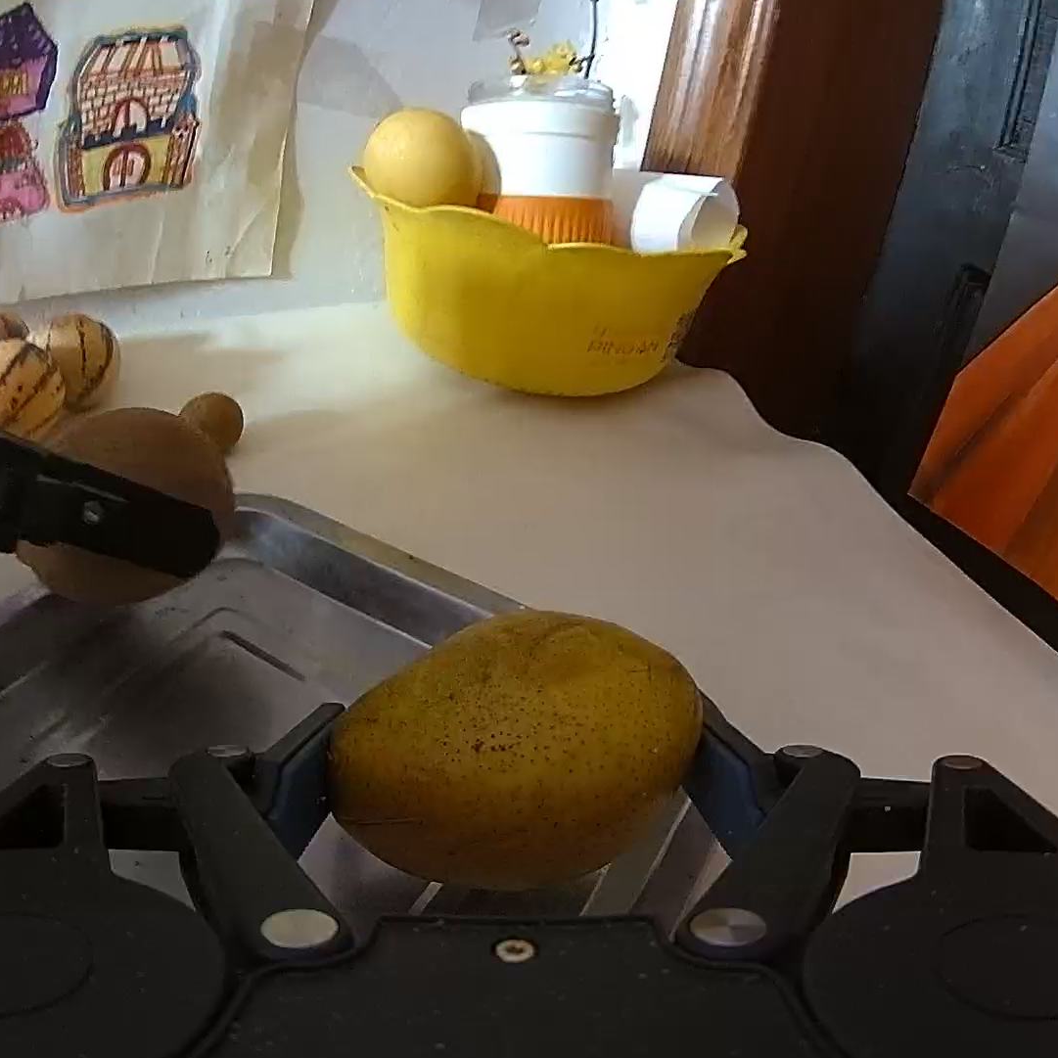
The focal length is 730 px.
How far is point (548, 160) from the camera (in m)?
0.322
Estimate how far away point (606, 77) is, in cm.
40.4
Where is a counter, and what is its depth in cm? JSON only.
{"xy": [655, 514], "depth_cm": 30.9}
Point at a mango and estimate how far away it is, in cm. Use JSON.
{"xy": [513, 749], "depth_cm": 10.3}
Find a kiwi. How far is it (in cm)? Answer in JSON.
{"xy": [127, 446], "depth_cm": 16.0}
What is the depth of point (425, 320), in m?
0.357
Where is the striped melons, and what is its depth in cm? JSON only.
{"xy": [28, 367], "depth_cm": 24.6}
